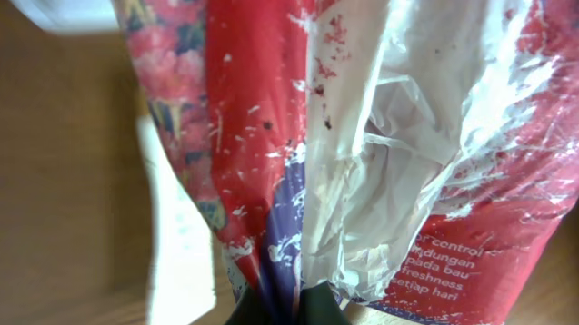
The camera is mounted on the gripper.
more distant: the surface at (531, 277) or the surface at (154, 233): The surface at (531, 277)
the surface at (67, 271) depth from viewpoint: 10.0 inches
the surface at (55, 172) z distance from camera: 9.9 inches
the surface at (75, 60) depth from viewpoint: 10.2 inches
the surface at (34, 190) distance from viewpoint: 9.7 inches
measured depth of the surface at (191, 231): 10.8 inches
